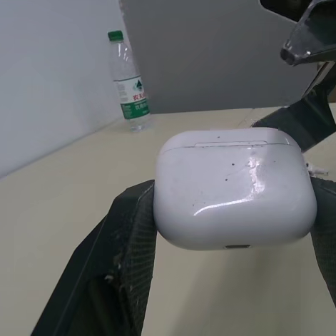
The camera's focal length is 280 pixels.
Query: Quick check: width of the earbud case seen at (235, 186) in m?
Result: 0.049m.
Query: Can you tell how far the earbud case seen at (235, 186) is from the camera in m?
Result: 0.086m.
